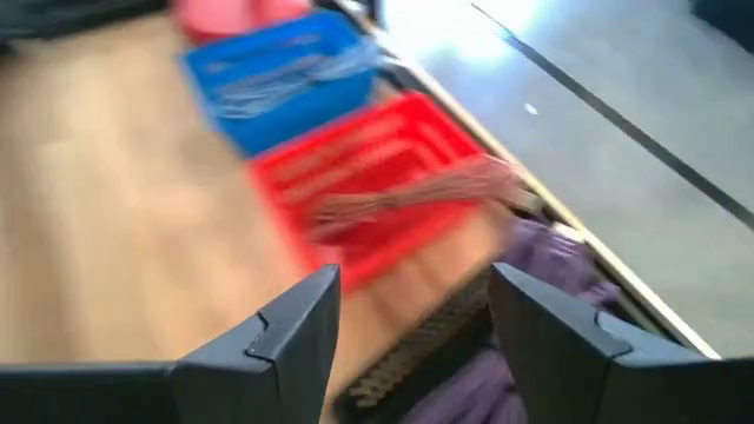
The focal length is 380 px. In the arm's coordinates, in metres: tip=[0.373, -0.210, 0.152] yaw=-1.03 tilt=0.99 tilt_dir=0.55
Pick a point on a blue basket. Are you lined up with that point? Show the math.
Blue basket: pixel (276, 90)
Where the gripper would land if it went straight down: (404, 382)
Gap right in the image ≈ -0.115 m
Gap up in the image ≈ 0.253 m
Image right, in the arm's axes = (cos(yaw), sin(yaw)) = (cos(-1.03), sin(-1.03)) = (0.515, -0.857)
Image up, in the arm's axes = (-sin(yaw), cos(yaw)) = (0.857, 0.515)
Move = gap right · image right + gap up · image up = -0.115 · (0.515, -0.857) + 0.253 · (0.857, 0.515) = (0.158, 0.229) m
Goal = tip + move = (0.373, -0.210) + (0.158, 0.229) = (0.531, 0.019) m
Distance to move = √(0.158² + 0.229²) = 0.278 m
Lined up (within 0.02 m)? 0.278 ≥ 0.02, so no
